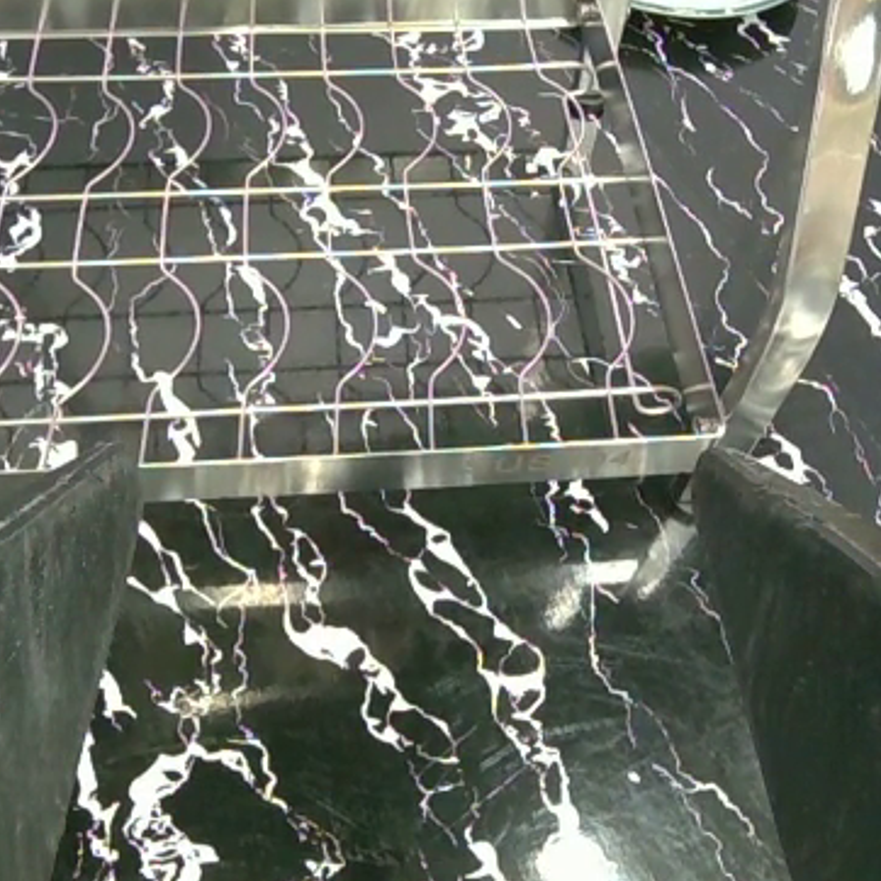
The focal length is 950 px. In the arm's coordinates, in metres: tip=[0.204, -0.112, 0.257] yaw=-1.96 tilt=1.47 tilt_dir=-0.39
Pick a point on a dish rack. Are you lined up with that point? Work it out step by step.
Dish rack: pixel (278, 234)
Where the gripper would land if lowered vertically: (406, 783)
Offset right in the picture ~ -0.073 m
Offset up in the picture ~ 0.267 m
Picture right, in the arm's axes = (cos(yaw), sin(yaw)) = (cos(-1.96), sin(-1.96)) = (-0.379, -0.925)
Picture up, in the arm's axes = (-sin(yaw), cos(yaw)) = (0.925, -0.379)
Move = offset right * picture right + offset up * picture up = -0.073 * (-0.379, -0.925) + 0.267 * (0.925, -0.379) = (0.275, -0.034) m
New position = tip + move = (0.204, -0.112) + (0.275, -0.034) = (0.479, -0.146) m
Distance to move = sqrt(0.275**2 + (-0.034)**2) = 0.277 m
Lined up (within 0.02 m)? 0.277 >= 0.02, so no
